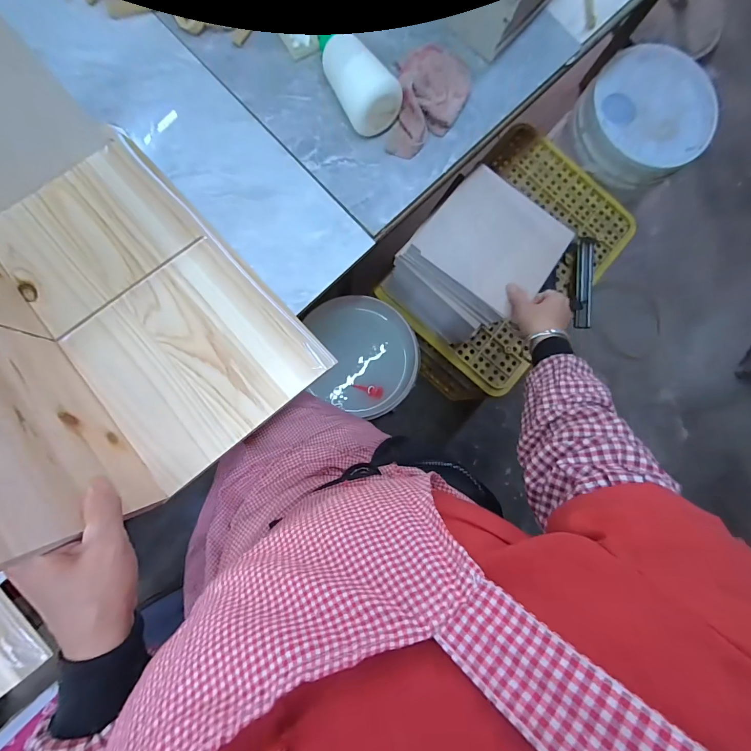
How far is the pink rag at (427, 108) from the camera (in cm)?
44.8
